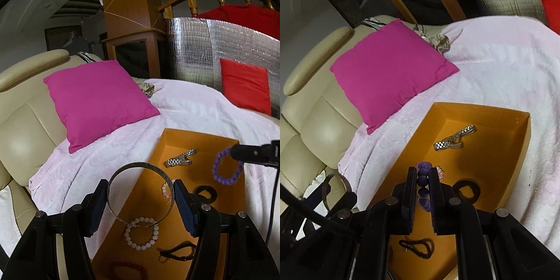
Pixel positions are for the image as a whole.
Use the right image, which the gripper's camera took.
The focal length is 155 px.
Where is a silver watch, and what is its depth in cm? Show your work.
Location: (453, 140)
Opposite edges: (436, 151), (476, 130)
Span in the image = sqrt((476 - 436)**2 + (151 - 130)**2) = 45 px
Actual span ~ 8.8 cm
Distance from the camera = focal length * actual span / span in the image = 155 * 8.8 / 45 = 30.3 cm
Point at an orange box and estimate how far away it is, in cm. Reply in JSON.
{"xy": [524, 140], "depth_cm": 16.1}
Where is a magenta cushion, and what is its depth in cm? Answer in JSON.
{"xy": [390, 70], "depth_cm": 48.1}
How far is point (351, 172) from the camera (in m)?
0.490
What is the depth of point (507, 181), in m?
0.191
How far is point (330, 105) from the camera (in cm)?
56.8
